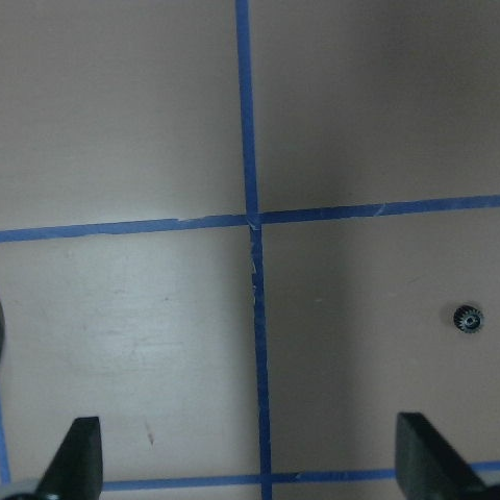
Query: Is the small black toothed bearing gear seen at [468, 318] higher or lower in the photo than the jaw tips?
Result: higher
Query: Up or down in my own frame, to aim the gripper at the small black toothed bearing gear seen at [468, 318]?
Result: down
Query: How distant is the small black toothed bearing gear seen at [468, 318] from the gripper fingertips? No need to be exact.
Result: 30 cm
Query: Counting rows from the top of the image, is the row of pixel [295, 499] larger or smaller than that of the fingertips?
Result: larger
